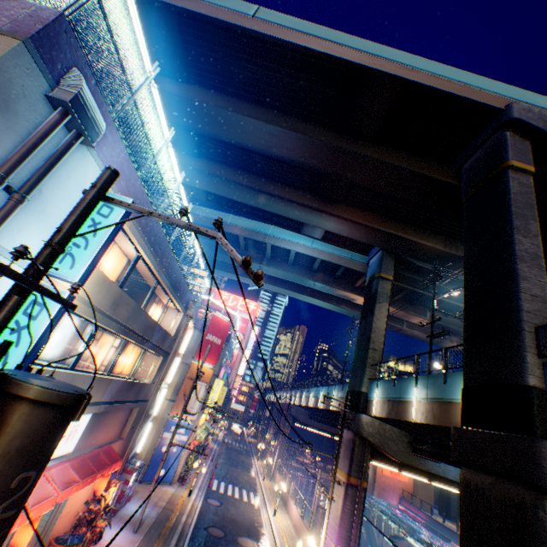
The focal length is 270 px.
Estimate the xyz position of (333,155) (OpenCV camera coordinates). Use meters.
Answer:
(4.27, -8.38, 19.36)

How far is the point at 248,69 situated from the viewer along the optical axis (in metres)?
17.8

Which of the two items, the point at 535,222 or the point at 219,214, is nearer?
the point at 535,222

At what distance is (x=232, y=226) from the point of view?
111ft

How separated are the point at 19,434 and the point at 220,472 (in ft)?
114

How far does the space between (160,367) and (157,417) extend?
24.0 feet

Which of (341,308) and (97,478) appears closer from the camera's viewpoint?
(97,478)

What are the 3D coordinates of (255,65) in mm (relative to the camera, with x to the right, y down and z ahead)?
(-1172, -13269, 17438)

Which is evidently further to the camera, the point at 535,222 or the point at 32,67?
the point at 535,222

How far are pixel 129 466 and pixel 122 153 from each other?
17.9 m

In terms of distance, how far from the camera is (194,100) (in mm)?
18906

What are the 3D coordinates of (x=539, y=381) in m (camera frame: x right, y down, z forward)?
(9.17, 3.72, 9.42)

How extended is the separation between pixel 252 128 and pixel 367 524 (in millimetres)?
57531

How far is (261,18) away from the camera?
16.1 metres

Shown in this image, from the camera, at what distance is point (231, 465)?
114 feet

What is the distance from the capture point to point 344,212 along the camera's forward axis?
82.0 ft

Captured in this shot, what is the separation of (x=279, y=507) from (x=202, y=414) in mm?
11027

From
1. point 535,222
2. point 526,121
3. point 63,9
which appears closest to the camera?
point 63,9

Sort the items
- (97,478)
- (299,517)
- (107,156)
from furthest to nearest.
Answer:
(299,517) > (97,478) > (107,156)

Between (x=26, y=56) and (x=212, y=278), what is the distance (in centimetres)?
489

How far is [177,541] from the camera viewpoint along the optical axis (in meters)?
15.0

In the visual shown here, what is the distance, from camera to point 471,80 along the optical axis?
16.1m

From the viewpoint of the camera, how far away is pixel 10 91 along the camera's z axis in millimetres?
4590
